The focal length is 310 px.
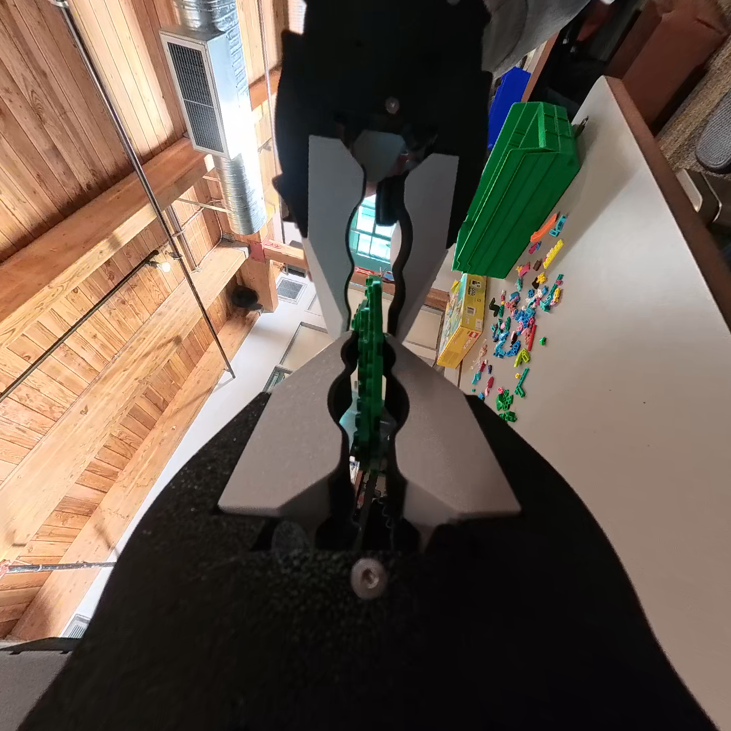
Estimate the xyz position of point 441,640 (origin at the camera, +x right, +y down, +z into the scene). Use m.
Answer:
(0.011, 0.039, 0.043)

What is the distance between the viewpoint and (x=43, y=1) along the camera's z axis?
5.910 feet

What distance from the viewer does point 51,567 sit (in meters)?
2.358

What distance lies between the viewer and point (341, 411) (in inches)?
4.20

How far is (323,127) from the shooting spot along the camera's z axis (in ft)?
0.417

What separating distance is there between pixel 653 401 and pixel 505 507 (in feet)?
0.989

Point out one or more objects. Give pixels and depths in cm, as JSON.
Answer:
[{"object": "pale table", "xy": [613, 356], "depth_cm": 33.1}, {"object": "yellow box", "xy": [465, 320], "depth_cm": 81.3}, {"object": "flat green studded brick plate", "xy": [369, 375], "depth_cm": 10.7}, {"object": "green plastic bin", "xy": [518, 190], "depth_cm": 57.8}]

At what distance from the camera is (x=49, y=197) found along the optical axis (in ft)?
6.970

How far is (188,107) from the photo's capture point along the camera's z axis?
2.283 meters

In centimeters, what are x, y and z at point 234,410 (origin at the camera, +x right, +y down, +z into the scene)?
(-183.4, 63.3, 430.1)

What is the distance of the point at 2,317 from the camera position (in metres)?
1.780

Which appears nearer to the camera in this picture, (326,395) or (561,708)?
(561,708)

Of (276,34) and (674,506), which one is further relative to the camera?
(276,34)

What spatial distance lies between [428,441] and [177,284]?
14.111ft

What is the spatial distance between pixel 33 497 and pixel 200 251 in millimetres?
2888

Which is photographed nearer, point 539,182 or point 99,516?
point 539,182

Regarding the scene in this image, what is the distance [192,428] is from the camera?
4.084 m

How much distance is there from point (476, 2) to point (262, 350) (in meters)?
5.034
